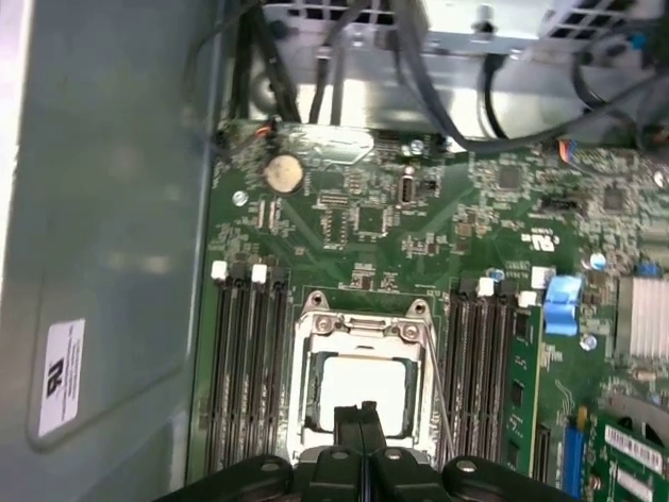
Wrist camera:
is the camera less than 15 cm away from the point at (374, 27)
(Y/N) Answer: N
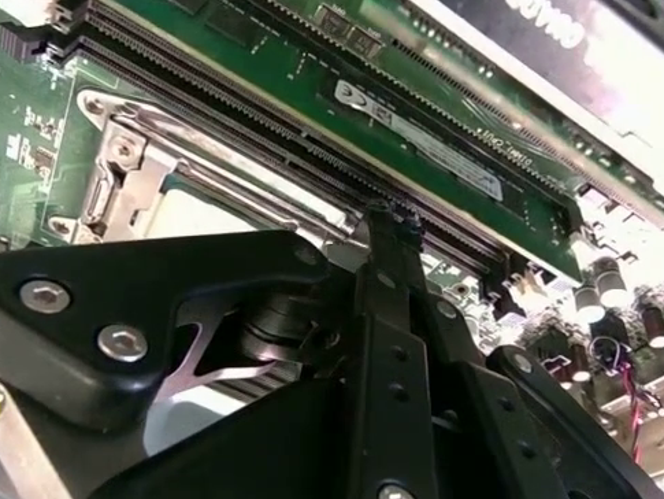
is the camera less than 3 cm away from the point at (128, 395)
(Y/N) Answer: N
